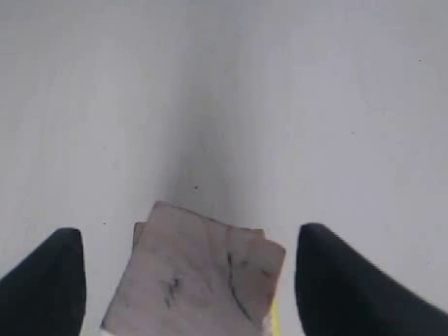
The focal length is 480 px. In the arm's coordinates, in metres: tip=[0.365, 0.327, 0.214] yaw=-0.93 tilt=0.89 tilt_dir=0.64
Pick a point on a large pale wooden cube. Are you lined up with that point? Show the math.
Large pale wooden cube: at (189, 307)
Spot straight below the gripper: (189, 274)
Error right in the image: about 0.000 m
Error up in the image: about -0.008 m
Image right, in the arm's axes = (cos(yaw), sin(yaw)) = (cos(-0.93), sin(-0.93)) = (0.598, -0.802)
Image up, in the arm's axes = (-sin(yaw), cos(yaw)) = (0.802, 0.598)
Move = error right * image right + error up * image up = 0.000 * (0.598, -0.802) + (-0.008) * (0.802, 0.598) = (-0.006, -0.005) m
Target = tip + move = (0.365, 0.327) + (-0.006, -0.005) = (0.359, 0.322) m
Distance to move = sqrt((-0.006)^2 + (-0.005)^2) = 0.008 m
Lined up (within 0.02 m)? 0.008 < 0.02, so yes
